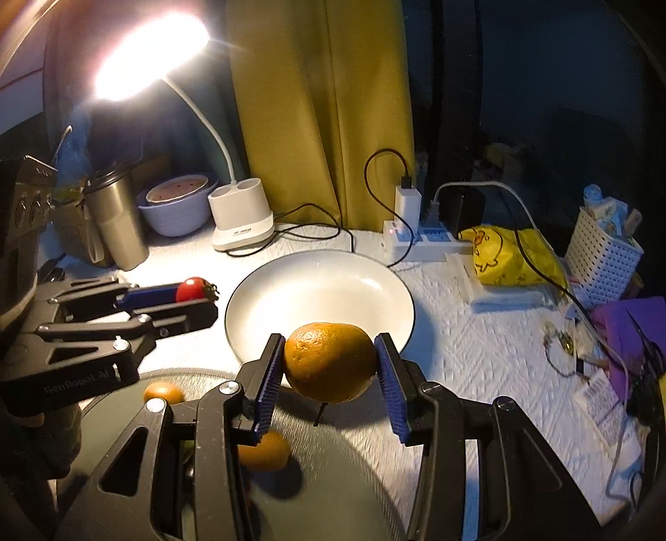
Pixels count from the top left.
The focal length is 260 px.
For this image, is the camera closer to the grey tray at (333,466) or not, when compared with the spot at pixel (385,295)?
yep
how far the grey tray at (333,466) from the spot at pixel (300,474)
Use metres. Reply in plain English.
Between the grey tray at (333,466) and the spot at pixel (300,474), the distance is 0.024 metres.
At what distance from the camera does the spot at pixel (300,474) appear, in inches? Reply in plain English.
From the lens, the spot at pixel (300,474) is about 5.3 inches away.
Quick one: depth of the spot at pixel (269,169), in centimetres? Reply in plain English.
From the lens, the spot at pixel (269,169) is about 37.9 centimetres away.
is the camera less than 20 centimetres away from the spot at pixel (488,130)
nope
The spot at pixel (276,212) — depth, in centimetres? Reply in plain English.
The distance from the camera to the spot at pixel (276,212) is 43.0 centimetres.
